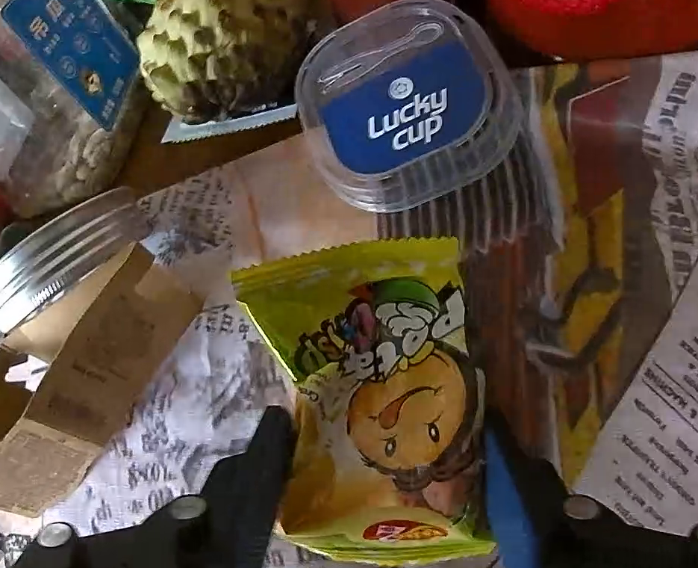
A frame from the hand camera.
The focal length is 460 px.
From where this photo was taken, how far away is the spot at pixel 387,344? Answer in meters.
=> 0.107 meters
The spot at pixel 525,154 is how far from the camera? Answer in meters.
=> 0.133 meters
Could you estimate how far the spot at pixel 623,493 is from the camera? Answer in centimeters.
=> 9.0 centimeters
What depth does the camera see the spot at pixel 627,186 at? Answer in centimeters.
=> 12.1 centimeters
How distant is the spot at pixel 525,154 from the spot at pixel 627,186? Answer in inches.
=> 1.4 inches
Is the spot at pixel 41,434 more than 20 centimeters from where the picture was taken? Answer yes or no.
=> No
